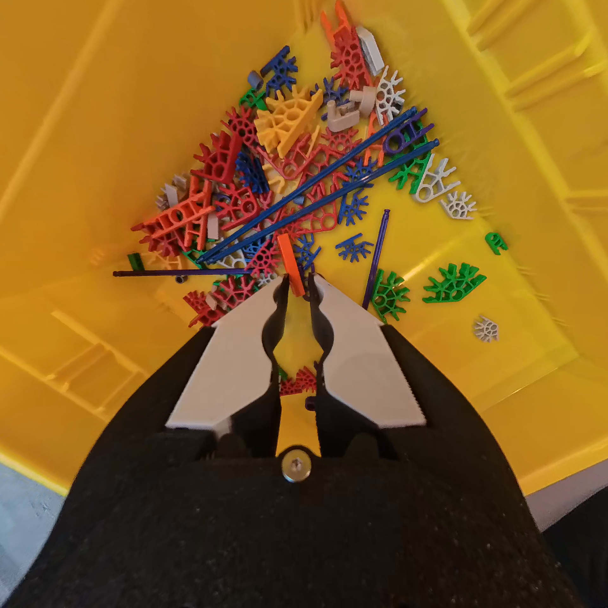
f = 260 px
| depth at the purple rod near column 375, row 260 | 6 in |
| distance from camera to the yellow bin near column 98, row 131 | 3 in |
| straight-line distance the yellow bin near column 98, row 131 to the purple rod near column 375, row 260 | 5 in |
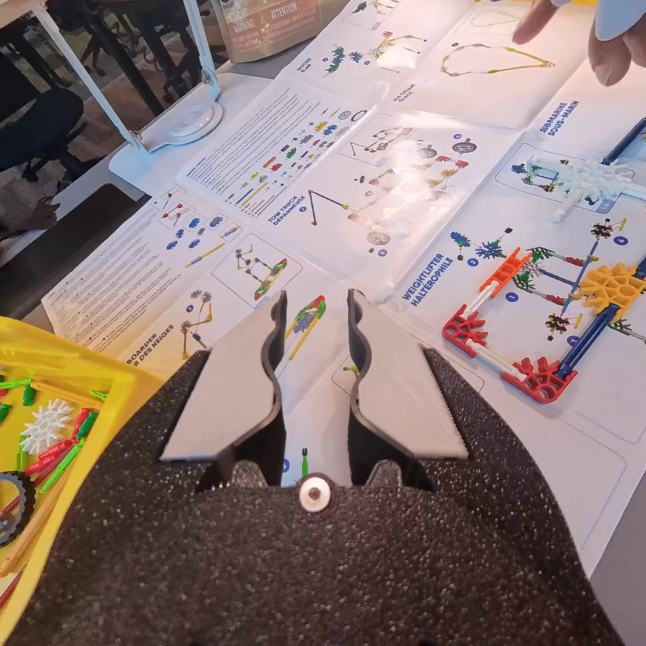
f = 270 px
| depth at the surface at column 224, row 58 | 76 in |
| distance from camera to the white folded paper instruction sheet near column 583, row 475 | 5 in |
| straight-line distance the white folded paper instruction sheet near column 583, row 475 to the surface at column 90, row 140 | 127 in |
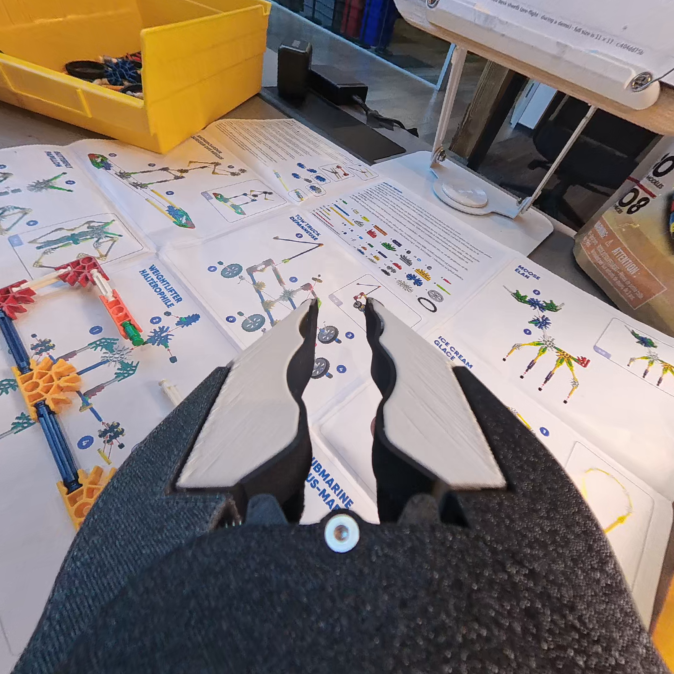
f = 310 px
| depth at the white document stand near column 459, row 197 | 15 in |
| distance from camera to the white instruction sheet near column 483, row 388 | 3 in |
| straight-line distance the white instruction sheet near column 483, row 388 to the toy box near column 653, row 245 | 14 in |
